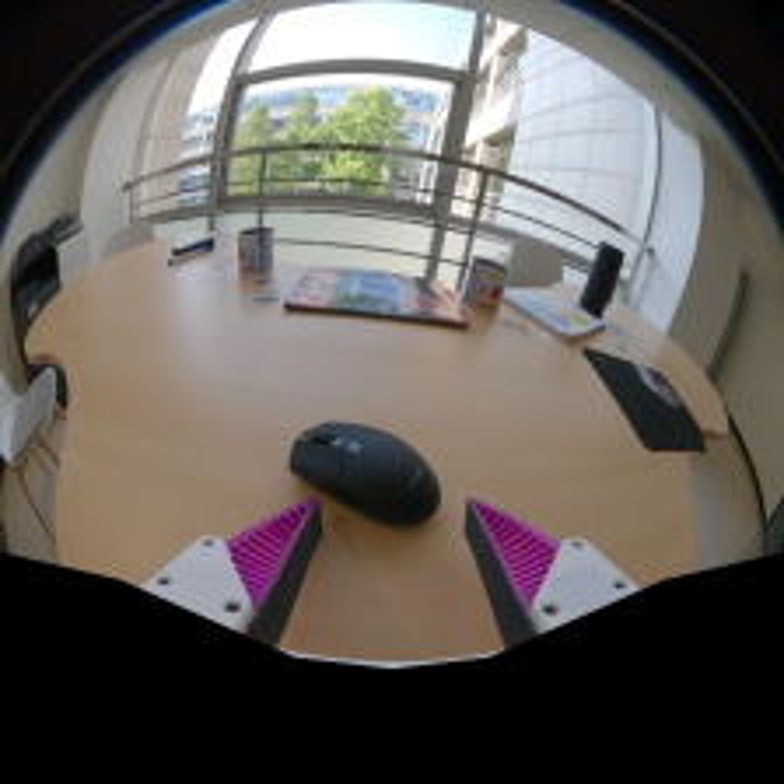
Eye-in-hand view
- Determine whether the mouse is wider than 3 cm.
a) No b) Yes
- b) Yes
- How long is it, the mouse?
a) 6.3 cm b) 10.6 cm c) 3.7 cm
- b) 10.6 cm
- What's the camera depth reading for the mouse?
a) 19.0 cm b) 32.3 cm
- a) 19.0 cm
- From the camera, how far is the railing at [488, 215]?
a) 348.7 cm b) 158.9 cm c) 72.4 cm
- b) 158.9 cm
